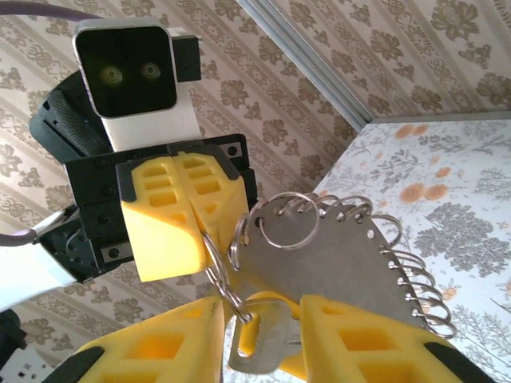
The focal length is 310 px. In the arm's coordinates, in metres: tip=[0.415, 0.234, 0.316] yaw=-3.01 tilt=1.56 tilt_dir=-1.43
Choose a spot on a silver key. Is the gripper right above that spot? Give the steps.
Silver key: pixel (279, 348)
Spot straight below the gripper: below the image
Offset right in the image ≈ -0.019 m
Offset up in the image ≈ 0.013 m
Image right, in the arm's axes = (cos(yaw), sin(yaw)) = (cos(-3.01), sin(-3.01)) = (-0.991, -0.131)
Image up, in the arm's axes = (-sin(yaw), cos(yaw)) = (0.131, -0.991)
Move = offset right × image right + offset up × image up = -0.019 × (-0.991, -0.131) + 0.013 × (0.131, -0.991) = (0.021, -0.010) m
Goal = tip + move = (0.415, 0.234) + (0.021, -0.010) = (0.436, 0.224) m
Length of the move = √(0.021² + (-0.010)²) = 0.023 m
Lined up (within 0.02 m)? 0.023 ≥ 0.02, so no
